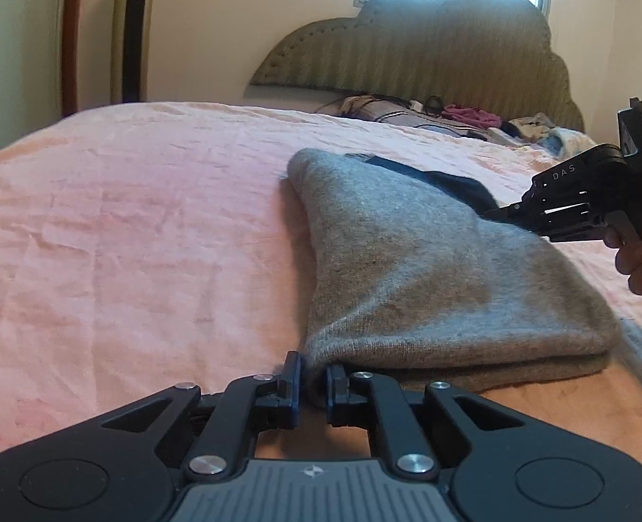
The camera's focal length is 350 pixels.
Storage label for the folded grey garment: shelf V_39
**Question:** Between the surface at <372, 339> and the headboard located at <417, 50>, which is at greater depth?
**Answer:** The headboard located at <417, 50>

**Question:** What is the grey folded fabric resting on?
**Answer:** It is resting on a bed covered with a pale pink and orange sheet.

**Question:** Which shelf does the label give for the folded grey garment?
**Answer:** The label says the folded grey garment goes on shelf V_39.

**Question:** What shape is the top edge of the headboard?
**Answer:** Curved and arched

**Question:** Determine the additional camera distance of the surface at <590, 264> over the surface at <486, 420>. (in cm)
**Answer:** 23.4 cm

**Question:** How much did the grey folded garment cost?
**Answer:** The photo doesn't show what the grey garment cost, so I can't tell.

